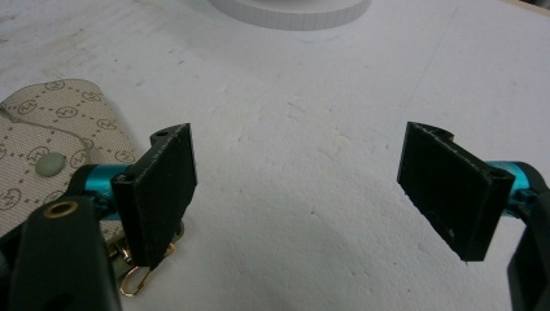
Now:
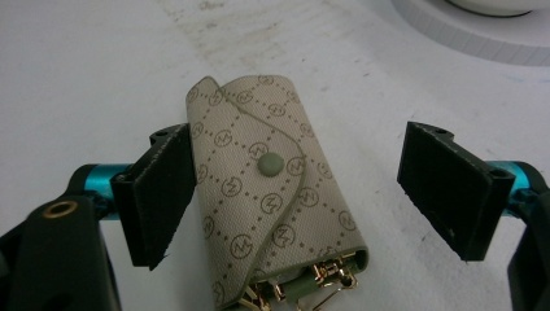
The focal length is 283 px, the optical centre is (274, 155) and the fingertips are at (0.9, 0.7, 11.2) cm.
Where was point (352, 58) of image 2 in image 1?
[166, 50]
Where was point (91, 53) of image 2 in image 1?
out of view
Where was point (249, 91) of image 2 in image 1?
[33, 100]
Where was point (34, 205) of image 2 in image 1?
out of view
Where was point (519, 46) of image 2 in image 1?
[303, 14]
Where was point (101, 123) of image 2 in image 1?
out of view
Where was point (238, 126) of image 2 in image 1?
[12, 137]
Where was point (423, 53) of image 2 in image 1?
[232, 34]
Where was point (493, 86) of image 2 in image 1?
[291, 50]
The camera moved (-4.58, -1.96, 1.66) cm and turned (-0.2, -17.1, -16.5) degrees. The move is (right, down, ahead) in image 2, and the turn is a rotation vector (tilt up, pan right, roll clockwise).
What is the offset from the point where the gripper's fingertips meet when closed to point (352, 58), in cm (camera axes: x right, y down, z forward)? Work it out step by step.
Match in image 1: (166, 50)
Lens distortion: small
Without the rotation = (166, 50) rotated by (0.2, 17.1, 16.5) degrees = (286, 41)
Parallax in x = 286 - 352 = -66 px
Pixels from centre = 286 - 274 = 12 px
Depth = (focal length × move right - pixels from centre × move ahead) / parallax = (283 × (-4.58) - 12 × 1.66) / (-66) = (-1296.14 - 19.92) / (-66) = -1316.06 / (-66) = 19.9 cm
Right of the camera = (x - centre x) × depth / focal length = (352 - 274) × 19.9 / 283 = 5.5 cm
Down from the camera = (y - centre y) × depth / focal length = (58 - 155) × 19.9 / 283 = -6.8 cm
From the fingertips = (right, down, depth) - fingertips = (5.5, -6.8, 19.9) - (0.9, 0.7, 11.2) = (4.6, -7.5, 8.7) cm
Between the fingers? no
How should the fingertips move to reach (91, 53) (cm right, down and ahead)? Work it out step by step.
Match in image 1: out of view, so can't triangulate
Depth ≈ 20.3 cm
Right of the camera ≈ -13.3 cm
Down from the camera ≈ -7.4 cm
From the fingertips = (right, down, depth) - fingertips = (-13.3, -7.4, 20.3) - (0.9, 0.7, 11.2) = (-14.2, -8.1, 9.1) cm
Between the fingers? no
